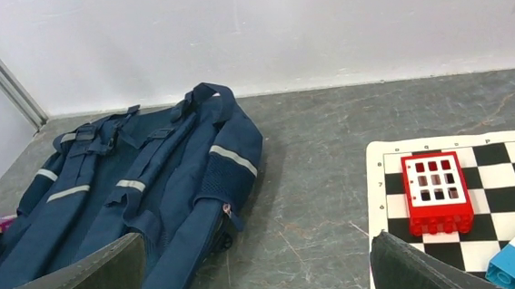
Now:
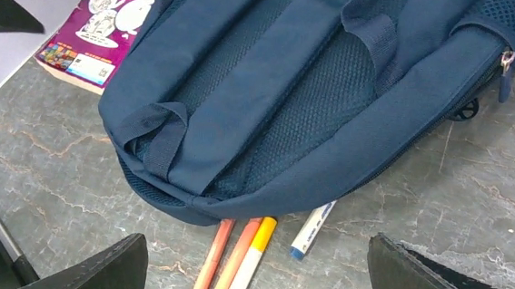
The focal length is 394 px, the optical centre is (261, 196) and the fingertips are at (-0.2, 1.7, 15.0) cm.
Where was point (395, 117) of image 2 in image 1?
[175, 262]
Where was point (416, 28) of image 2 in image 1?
[171, 210]
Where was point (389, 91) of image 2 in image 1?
[166, 250]
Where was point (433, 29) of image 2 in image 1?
[182, 207]
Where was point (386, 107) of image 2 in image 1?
[167, 259]
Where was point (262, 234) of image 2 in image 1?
out of view
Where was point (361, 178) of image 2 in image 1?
out of view
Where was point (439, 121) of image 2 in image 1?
[204, 255]
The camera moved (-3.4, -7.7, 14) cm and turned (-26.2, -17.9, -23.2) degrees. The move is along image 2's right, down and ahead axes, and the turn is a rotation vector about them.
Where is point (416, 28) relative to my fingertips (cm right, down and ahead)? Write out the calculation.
Same point in image 1: (171, 210)
Lens distortion: small
Corrected for the turn = (171, 210) rotated by (26.2, 17.9, 23.2) degrees = (333, 9)
Shift in x = 333 - 416 = -83 px
Pixels from centre = 333 - 261 = 72 px
Depth = (focal length × move right - pixels from centre × move ahead) / shift = (394 × (-3.4) - 72 × 14) / (-83) = (-1339.6 - 1008) / (-83) = -2347.6 / (-83) = 28.3 cm
Right of the camera = (x - centre x) × depth / focal length = (416 - 261) × 28.3 / 394 = 11.1 cm
Down from the camera = (y - centre y) × depth / focal length = (28 - 196) × 28.3 / 394 = -12.1 cm
From the fingertips = (right, down, depth) - fingertips = (11.1, -12.1, 28.3) - (-0.2, 1.7, 15.0) = (11.3, -13.8, 13.3) cm
Between the fingers? no
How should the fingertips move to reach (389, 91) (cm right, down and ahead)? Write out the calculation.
Same point in image 1: (166, 250)
Lens distortion: small
Corrected for the turn = (166, 250) rotated by (26.2, 17.9, 23.2) degrees = (312, 51)
Shift in x = 312 - 389 = -77 px
Pixels from centre = 312 - 261 = 51 px
Depth = (focal length × move right - pixels from centre × move ahead) / shift = (394 × (-3.4) - 51 × 14) / (-77) = (-1339.6 - 714) / (-77) = -2053.6 / (-77) = 26.7 cm
Right of the camera = (x - centre x) × depth / focal length = (389 - 261) × 26.7 / 394 = 8.7 cm
Down from the camera = (y - centre y) × depth / focal length = (91 - 196) × 26.7 / 394 = -7.1 cm
From the fingertips = (right, down, depth) - fingertips = (8.7, -7.1, 26.7) - (-0.2, 1.7, 15.0) = (8.9, -8.8, 11.7) cm
Between the fingers? no
